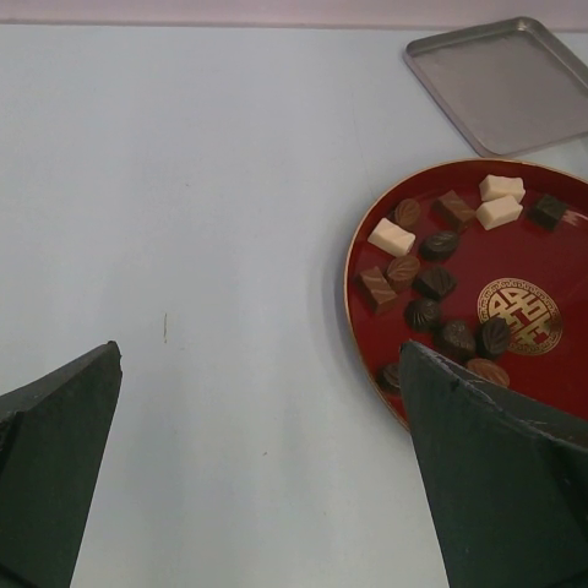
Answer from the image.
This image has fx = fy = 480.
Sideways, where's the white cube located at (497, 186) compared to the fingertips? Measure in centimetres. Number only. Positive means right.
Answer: 21.8
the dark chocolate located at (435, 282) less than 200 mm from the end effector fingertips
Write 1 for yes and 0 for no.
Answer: 0
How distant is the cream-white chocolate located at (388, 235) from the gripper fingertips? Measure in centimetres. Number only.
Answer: 29.3
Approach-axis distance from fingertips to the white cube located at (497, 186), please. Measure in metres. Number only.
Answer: 0.276
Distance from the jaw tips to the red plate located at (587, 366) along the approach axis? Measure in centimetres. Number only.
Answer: 11.4
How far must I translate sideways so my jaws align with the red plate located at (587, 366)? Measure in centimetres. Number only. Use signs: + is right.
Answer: 25.8
